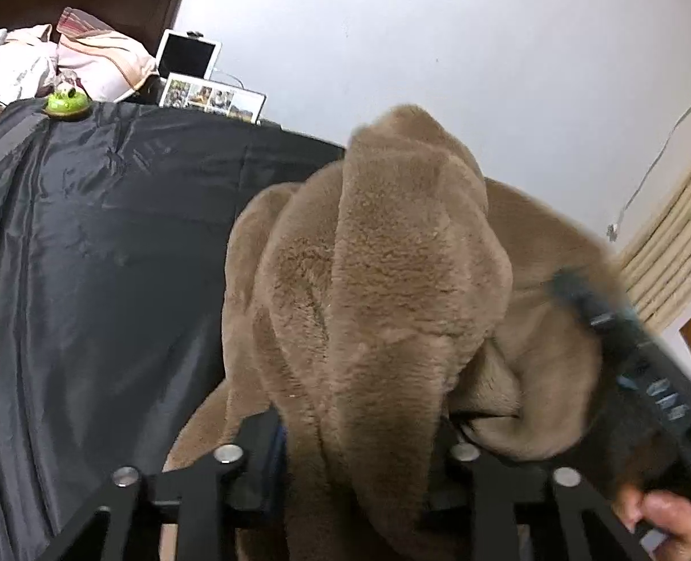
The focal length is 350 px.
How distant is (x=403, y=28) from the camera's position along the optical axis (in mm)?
889

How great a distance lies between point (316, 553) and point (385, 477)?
32 mm

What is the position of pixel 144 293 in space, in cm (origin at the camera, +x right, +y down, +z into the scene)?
(-15.0, 0.8, 23.7)

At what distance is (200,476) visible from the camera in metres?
0.063

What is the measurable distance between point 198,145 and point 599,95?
1258 millimetres

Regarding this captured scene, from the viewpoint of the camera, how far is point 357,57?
96.2cm

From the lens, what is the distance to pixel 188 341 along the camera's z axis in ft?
0.746

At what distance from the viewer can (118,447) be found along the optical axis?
0.157 m

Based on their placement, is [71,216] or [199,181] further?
[199,181]

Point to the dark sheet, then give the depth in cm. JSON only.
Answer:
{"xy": [55, 261], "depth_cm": 21.5}

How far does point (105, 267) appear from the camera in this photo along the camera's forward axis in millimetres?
236

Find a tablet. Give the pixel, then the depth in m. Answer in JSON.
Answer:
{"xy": [190, 52], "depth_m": 0.796}

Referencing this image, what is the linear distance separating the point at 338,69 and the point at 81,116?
83.4cm

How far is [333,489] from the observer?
3.09 inches

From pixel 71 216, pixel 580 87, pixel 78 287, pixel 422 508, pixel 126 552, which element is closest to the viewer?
pixel 126 552

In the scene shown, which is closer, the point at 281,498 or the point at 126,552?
the point at 126,552

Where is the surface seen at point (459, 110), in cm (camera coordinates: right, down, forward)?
(36.5, -55.8, 103.1)

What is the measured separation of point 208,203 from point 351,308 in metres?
0.306

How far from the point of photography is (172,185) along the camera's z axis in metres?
0.338

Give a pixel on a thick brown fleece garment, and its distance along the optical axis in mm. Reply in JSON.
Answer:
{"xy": [386, 273], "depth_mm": 83}

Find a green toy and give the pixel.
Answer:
(65, 104)
